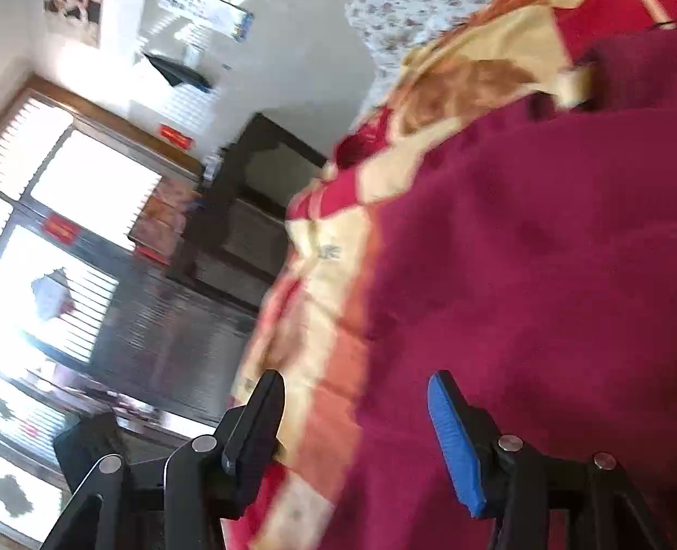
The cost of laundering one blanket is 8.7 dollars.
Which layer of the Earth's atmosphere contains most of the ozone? Most of the ozone is found in the stratosphere.
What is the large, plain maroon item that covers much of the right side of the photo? A piece of fabric
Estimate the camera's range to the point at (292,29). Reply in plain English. The point at (292,29) appears at a camera distance of 112.6 cm.
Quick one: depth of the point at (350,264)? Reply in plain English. Measured from the camera, the point at (350,264) is 38.3 cm away.
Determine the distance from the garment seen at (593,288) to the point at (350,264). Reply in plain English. In the real scene, the garment seen at (593,288) and the point at (350,264) are separated by 27.7 cm, point to point.
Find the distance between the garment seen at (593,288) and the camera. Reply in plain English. In this image, the depth of the garment seen at (593,288) is roughly 12.8 cm.
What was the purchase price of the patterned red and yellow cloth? The photo does not show what the patterned cloth cost.
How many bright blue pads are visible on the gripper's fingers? One
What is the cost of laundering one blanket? 8.7 dollars
